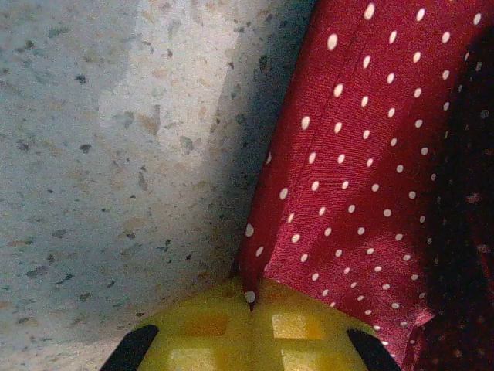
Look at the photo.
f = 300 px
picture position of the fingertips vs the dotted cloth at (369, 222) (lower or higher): lower
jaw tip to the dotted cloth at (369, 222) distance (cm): 4.5
